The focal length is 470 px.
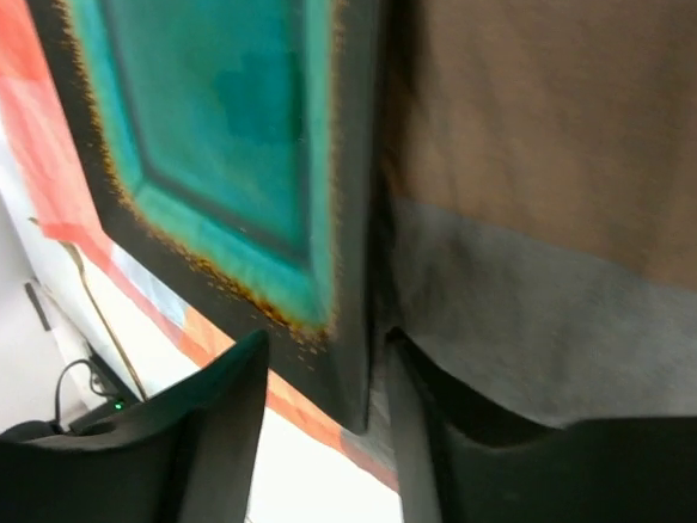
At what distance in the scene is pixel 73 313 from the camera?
0.566m

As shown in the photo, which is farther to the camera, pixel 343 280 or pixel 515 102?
pixel 343 280

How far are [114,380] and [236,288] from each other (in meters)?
0.441

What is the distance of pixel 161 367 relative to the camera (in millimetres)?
388

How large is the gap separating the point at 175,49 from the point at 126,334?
32.7 centimetres

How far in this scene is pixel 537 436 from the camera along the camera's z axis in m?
0.064

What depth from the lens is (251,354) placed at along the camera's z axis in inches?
4.74

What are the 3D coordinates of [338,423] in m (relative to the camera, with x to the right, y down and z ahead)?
(-0.004, 0.059, 0.171)

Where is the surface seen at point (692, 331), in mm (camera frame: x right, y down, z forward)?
(66, 13, 90)

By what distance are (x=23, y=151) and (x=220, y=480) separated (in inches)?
12.49

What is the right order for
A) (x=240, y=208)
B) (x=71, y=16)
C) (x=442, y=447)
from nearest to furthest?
(x=442, y=447), (x=240, y=208), (x=71, y=16)

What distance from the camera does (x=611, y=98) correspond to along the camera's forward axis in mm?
85

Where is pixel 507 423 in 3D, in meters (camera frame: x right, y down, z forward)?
(0.025, 0.026, 0.074)

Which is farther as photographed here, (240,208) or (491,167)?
(240,208)

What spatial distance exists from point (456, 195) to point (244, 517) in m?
0.095

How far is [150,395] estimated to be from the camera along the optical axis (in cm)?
46.3

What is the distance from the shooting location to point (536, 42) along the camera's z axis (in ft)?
0.293

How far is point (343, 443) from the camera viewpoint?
192mm

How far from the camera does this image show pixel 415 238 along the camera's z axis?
13.1cm

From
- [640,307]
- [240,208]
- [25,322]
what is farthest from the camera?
[25,322]

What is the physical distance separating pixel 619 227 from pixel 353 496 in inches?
7.95

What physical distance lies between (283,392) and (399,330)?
0.086 metres

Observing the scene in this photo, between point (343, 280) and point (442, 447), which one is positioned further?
point (343, 280)
